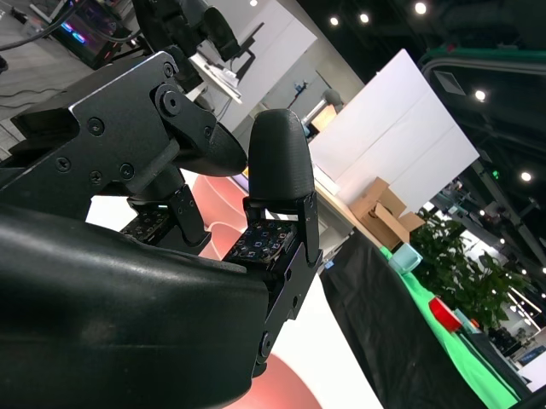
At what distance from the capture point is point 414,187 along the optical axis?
98.10 inches

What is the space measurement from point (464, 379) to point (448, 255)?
11.345ft

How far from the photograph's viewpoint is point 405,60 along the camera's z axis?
219.4 centimetres

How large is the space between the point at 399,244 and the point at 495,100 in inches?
112.29

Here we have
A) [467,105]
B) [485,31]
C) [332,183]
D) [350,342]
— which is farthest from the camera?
[467,105]

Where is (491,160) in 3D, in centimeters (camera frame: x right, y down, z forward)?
(317.7, -67.3, 489.6)

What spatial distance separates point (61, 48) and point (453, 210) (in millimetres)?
5265

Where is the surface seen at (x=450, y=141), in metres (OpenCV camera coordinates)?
(1.269, -0.470, 2.432)

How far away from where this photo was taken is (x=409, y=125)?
7.686ft

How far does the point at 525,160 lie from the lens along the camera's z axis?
4.460 m

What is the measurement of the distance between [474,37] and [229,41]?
4.202 m

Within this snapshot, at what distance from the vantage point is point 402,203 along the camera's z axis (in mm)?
2408

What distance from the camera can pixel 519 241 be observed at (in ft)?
17.172

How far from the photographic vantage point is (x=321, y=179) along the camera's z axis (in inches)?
84.88

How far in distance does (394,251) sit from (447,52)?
9.477ft

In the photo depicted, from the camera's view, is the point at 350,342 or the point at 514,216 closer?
the point at 350,342

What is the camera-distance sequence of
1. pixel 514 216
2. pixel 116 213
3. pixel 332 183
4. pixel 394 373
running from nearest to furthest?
1. pixel 116 213
2. pixel 394 373
3. pixel 332 183
4. pixel 514 216

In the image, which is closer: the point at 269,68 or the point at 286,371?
the point at 286,371

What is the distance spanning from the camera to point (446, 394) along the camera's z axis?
78.6 centimetres

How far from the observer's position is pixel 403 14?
4249 millimetres

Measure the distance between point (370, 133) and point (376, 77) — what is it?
0.366 metres

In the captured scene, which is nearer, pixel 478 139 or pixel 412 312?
pixel 412 312

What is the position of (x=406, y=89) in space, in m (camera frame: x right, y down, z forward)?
(0.884, -0.793, 2.258)
